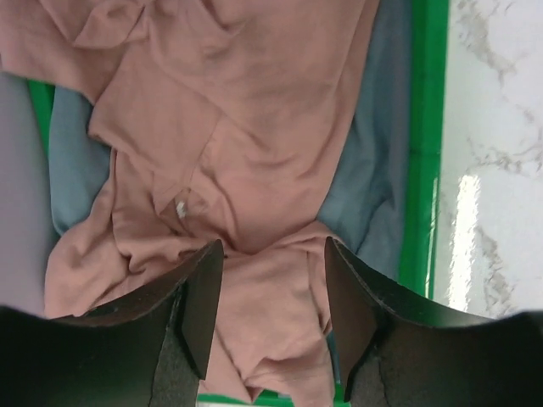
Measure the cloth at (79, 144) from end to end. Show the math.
True size ≈ 8.5 cm
Edge pixels: (77, 223), (81, 95)
Apparent size = √((81 − 77)² + (223 − 95)²) = 128 px
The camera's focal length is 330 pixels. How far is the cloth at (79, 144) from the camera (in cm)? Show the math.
Depth = focal length × true size / apparent size = 330 × 8.5 / 128 = 21.9 cm
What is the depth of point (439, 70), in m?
0.170
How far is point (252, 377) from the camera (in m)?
0.234
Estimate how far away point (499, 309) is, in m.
0.265
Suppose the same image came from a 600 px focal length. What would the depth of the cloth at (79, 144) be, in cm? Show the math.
Depth = focal length × true size / apparent size = 600 × 8.5 / 128 = 39.8 cm
